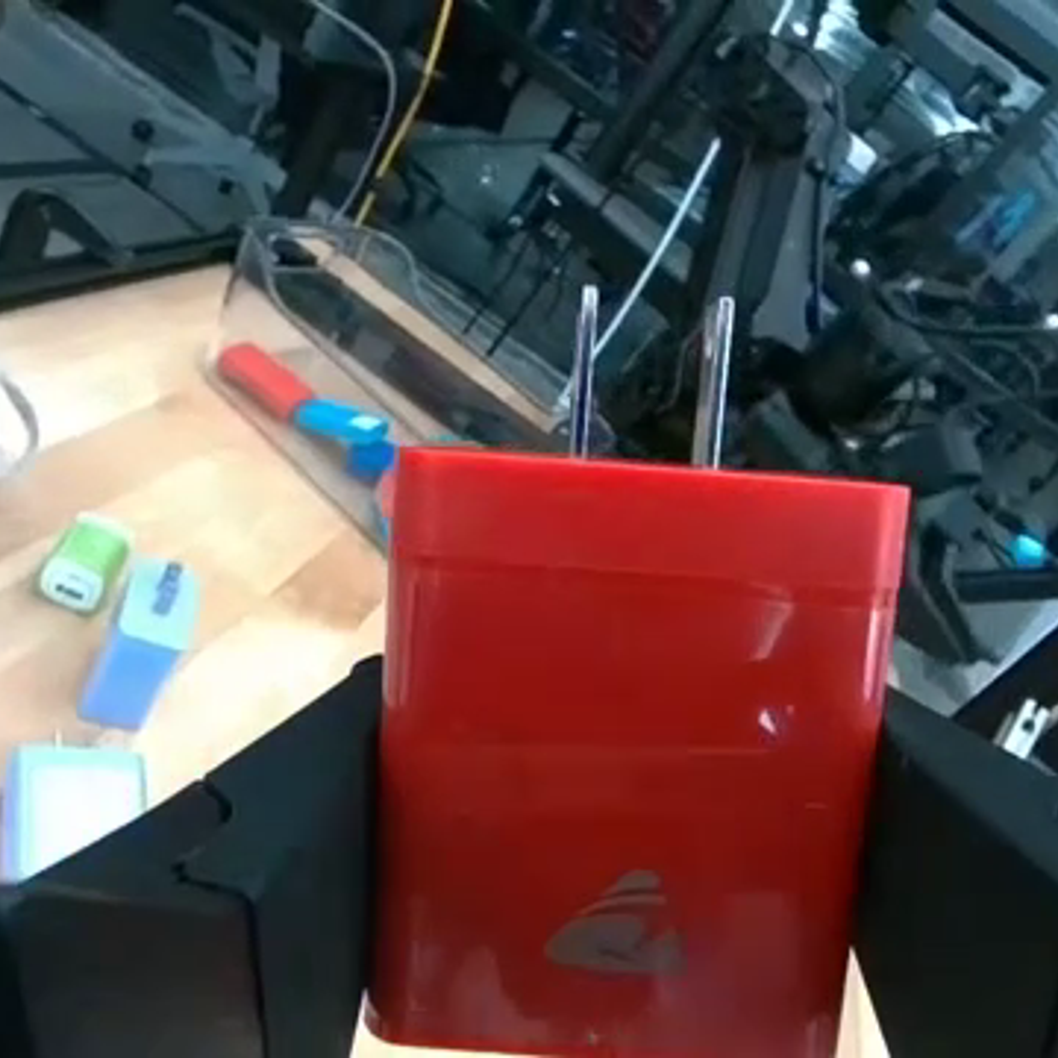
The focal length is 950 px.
Estimate how far from the lens the red block located at [639, 606] is. I need it in m. Answer in JSON.
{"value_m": 0.082}
teleop here, will the blue plug-type block located at [151, 633] fit between the pads at 0.057 m open? Answer in JSON.
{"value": true}
What is the depth value of the blue plug-type block located at [151, 633] in m? Answer in JSON.
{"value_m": 0.377}
how far the red block located at [639, 606] from the blue plug-type block located at [151, 633]
I need it in m. Answer in JSON.
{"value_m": 0.333}
